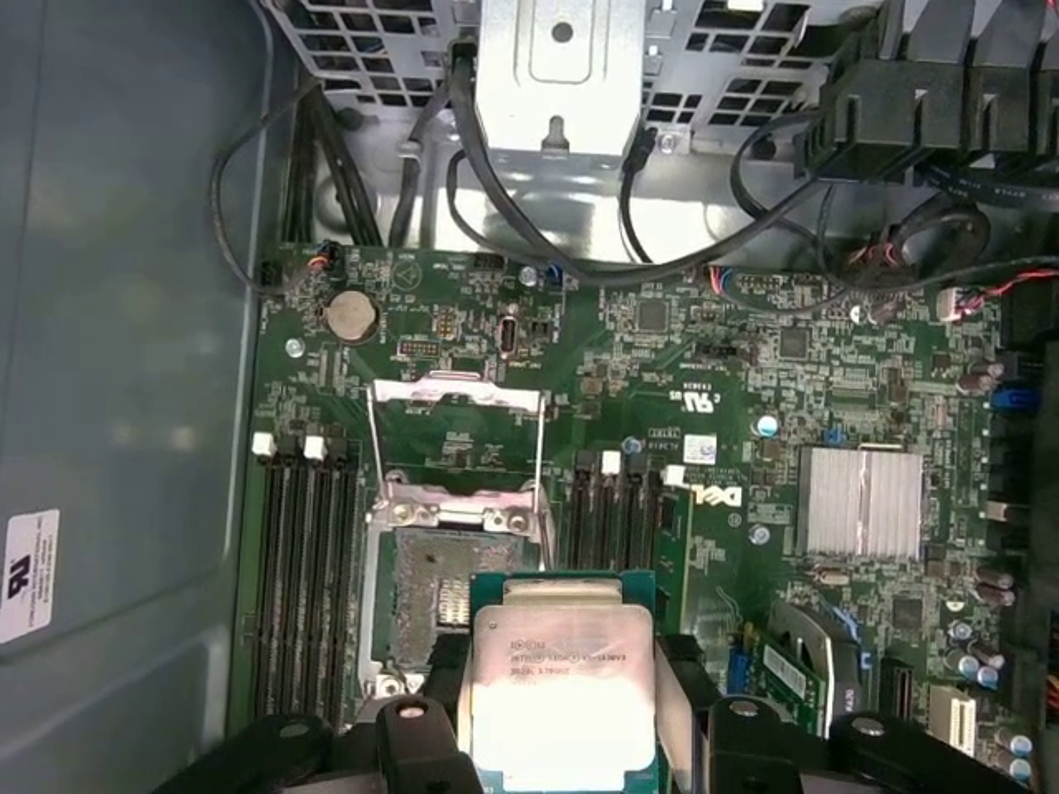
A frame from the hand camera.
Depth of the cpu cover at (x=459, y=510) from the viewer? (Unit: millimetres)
About 262 mm
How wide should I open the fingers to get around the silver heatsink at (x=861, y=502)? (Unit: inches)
About 1.8 in
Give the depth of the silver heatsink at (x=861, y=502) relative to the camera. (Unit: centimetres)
About 25.4 cm
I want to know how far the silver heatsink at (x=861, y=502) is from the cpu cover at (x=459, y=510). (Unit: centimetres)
About 15.7 cm
